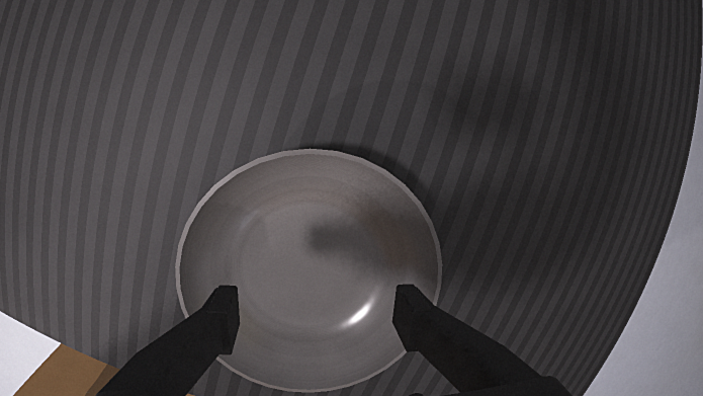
please estimate depth for the bowl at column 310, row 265
1) 424 mm
2) 155 mm
3) 256 mm
3
Is the bowl on the gripper's line, within 50 mm?
1) Yes
2) No
1
How far do I shift left or right to line up with the spot at column 576, row 94?
1) 225 mm to the right
2) 225 mm to the left
1
Shift needed to aim at the spot at column 675, row 150, excluding any forward motion?
1) 408 mm to the right / 93 mm down
2) 408 mm to the left / 93 mm down
3) 408 mm to the right / 93 mm up
4) 408 mm to the left / 93 mm up
3
State the up/down offset of the spot at column 576, row 94 from the gripper's pointing line in the gripper's frame.
1) 122 mm up
2) 122 mm down
1
How far above or below the gripper's pointing line is the spot at column 141, row 116 in the wrist camera image?
1) 90 mm up
2) 90 mm down
1
Along the approach axis only, how far from the fingertips to the spot at column 141, row 116?
1) 103 mm
2) 189 mm
1
If the gripper moves 50 mm in the direction it points, is it still short of the spot at column 675, row 150, or not?
1) Yes
2) No
1
